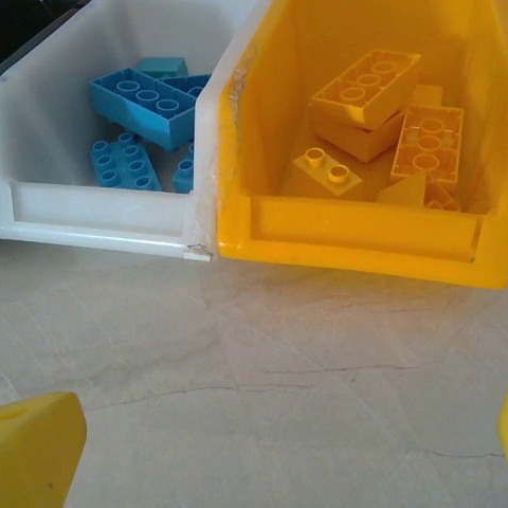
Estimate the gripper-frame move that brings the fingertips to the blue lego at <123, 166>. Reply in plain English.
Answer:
It's 3.8 inches left, 0.5 inches up and 6.8 inches forward.
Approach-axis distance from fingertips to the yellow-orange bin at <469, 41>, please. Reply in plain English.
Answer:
Around 7.8 inches forward.
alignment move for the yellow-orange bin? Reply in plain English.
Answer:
4.1 inches right and 3.1 inches up.
